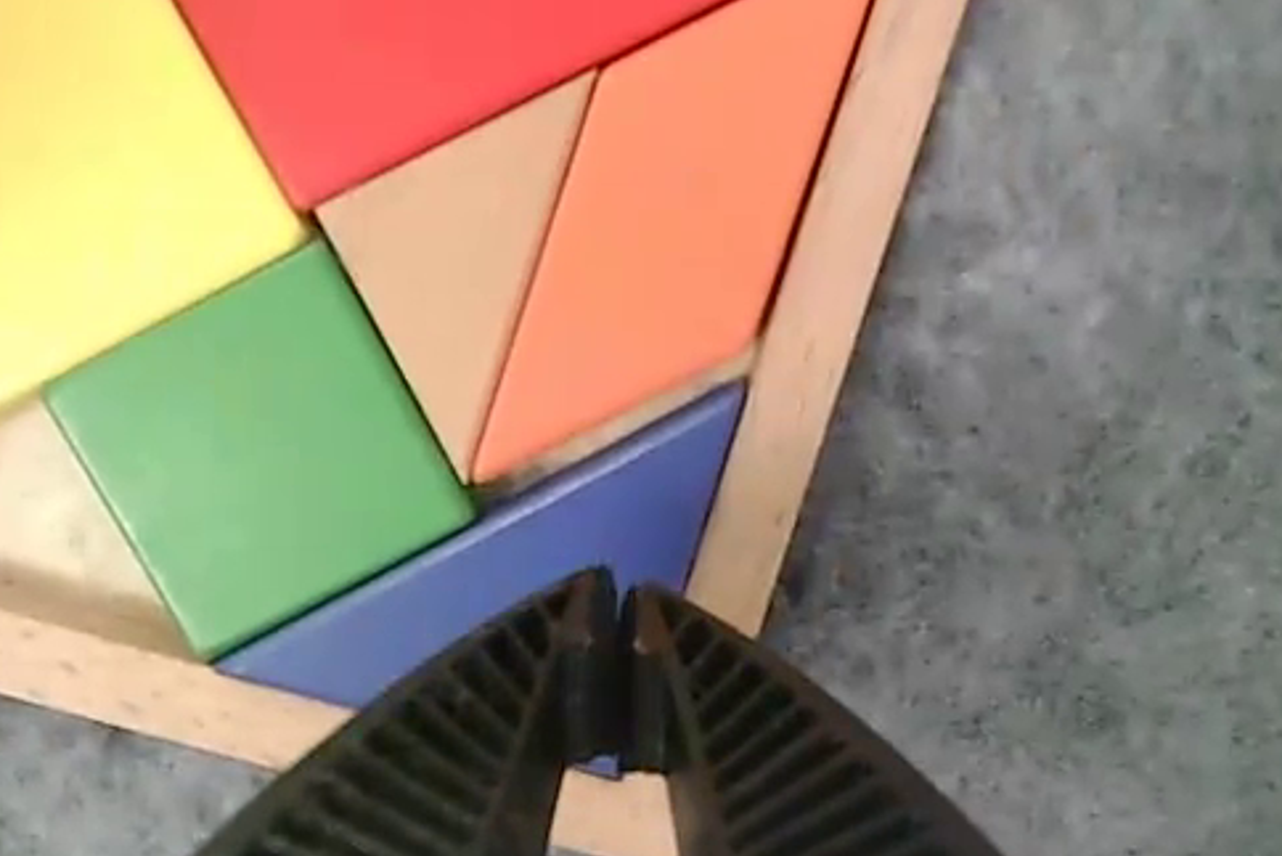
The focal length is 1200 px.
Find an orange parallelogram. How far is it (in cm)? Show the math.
Location: (682, 186)
Opposite edges: (571, 170), (787, 243)
Size in pixels = √((787 − 571)² + (243 − 170)²) = 228 px
True size ≈ 2.6 cm
Depth = focal length × true size ÷ size in pixels = 1200 × 2.6 ÷ 228 = 13.7 cm
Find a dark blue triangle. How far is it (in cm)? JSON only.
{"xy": [509, 568], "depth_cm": 14.1}
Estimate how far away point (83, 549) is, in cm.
14.5
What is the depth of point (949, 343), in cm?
14.7
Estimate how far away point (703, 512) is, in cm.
14.1
